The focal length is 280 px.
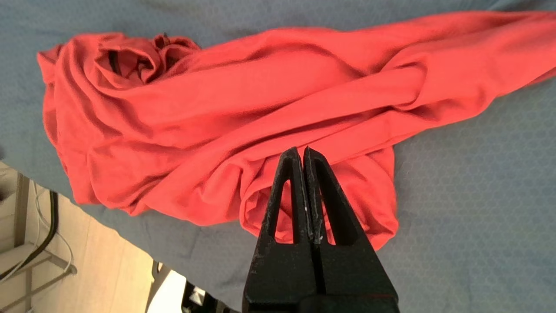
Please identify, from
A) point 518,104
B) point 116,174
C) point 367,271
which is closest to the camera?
point 367,271

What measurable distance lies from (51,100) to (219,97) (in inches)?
7.50

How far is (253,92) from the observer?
23.4 centimetres

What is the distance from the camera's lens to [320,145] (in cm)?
21.9

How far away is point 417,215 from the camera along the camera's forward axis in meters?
0.25

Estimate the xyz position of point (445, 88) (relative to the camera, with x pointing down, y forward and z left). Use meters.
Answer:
(-0.046, 0.183, -0.109)

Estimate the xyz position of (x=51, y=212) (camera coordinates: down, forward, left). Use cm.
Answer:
(26.0, 132.7, 108.6)

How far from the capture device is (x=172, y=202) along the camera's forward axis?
0.858 feet

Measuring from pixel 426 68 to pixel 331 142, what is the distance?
0.08 metres

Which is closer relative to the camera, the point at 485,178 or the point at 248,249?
the point at 485,178

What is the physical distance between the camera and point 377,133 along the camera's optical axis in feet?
0.70

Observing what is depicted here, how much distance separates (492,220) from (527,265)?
0.150ft

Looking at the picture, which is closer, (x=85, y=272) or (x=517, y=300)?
(x=517, y=300)

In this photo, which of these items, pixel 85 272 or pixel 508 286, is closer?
pixel 508 286

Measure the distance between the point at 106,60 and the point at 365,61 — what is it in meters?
0.23

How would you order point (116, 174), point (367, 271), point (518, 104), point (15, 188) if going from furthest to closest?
point (15, 188) → point (116, 174) → point (518, 104) → point (367, 271)

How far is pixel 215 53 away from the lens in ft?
0.83

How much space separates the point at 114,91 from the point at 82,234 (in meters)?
1.38

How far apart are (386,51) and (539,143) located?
0.446ft

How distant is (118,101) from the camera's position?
26.3 cm

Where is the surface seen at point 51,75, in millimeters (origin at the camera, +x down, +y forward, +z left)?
(-84, 282, 231)

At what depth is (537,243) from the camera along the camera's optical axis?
0.22m

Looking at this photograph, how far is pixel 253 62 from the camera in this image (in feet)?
0.76
